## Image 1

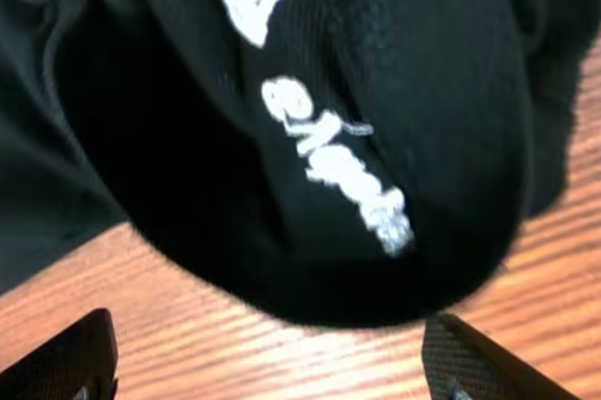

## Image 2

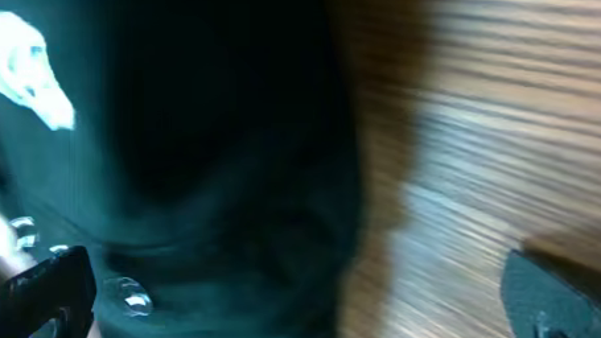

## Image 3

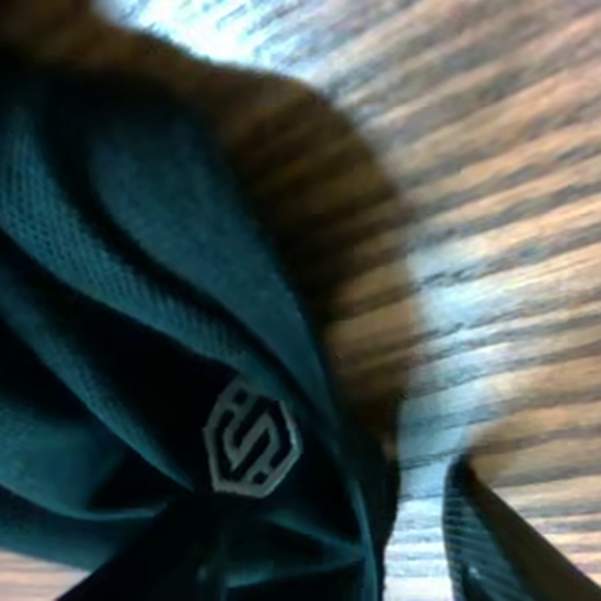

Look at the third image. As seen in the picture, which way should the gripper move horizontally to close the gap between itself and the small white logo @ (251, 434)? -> left
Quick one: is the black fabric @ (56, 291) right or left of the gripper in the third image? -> left
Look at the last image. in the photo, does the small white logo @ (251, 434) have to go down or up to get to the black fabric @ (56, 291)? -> up
